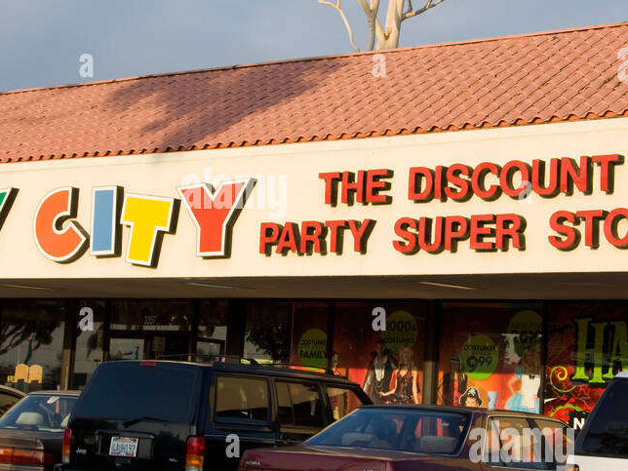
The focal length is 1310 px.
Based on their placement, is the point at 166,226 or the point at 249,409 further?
the point at 166,226

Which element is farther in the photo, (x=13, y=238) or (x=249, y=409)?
(x=13, y=238)

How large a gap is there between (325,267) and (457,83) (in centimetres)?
362

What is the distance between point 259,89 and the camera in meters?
21.3

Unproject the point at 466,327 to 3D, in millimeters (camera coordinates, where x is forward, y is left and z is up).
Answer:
(19294, -2228, -1343)

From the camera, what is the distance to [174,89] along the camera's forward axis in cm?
2282

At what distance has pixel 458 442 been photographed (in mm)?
11563

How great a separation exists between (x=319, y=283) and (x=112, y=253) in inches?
120

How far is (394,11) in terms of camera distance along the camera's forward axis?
110 feet

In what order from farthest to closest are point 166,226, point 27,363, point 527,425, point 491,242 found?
1. point 27,363
2. point 166,226
3. point 491,242
4. point 527,425

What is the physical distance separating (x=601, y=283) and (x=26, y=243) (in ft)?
28.2

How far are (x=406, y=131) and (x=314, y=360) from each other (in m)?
5.34

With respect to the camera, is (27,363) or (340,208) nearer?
(340,208)

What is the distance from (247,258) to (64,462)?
5042mm

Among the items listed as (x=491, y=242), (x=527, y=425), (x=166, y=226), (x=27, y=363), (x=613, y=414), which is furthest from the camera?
(x=27, y=363)

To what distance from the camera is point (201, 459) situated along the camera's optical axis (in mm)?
12467

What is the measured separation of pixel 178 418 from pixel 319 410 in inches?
73.5

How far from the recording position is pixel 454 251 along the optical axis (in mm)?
15702

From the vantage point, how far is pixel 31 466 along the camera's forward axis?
1325cm

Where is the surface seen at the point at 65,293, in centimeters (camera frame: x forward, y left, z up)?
(2260, 433, -101)

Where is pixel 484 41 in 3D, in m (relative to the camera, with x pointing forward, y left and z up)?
(20.30, -2.61, 2.98)

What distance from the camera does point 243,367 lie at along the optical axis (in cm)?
1322

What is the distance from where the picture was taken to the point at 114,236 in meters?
18.6
